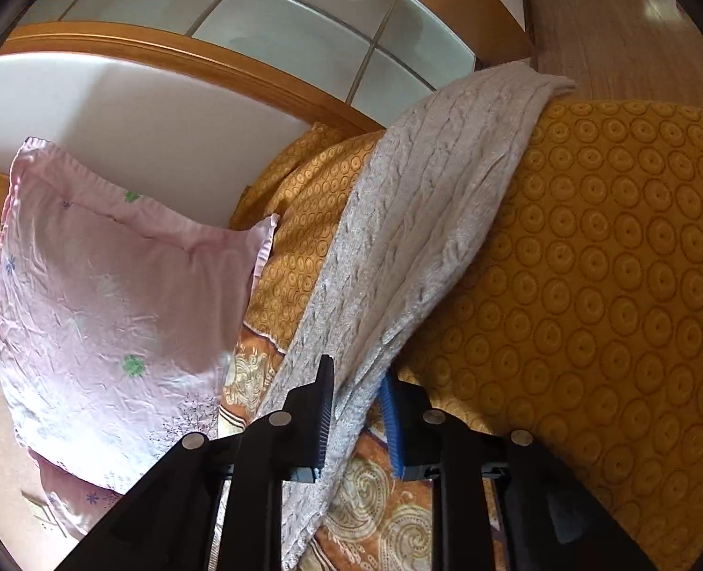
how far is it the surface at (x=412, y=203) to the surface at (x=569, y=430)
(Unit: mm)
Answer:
Straight line: 109 millimetres.
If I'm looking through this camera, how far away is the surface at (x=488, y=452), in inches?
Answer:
Its depth is about 2.6 inches.
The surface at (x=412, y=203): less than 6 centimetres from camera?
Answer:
No
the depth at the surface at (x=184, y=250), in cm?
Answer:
About 26.4 centimetres.
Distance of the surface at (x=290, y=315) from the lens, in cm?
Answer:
Roughly 21.0 centimetres from the viewpoint.
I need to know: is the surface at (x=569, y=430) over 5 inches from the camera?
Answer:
No
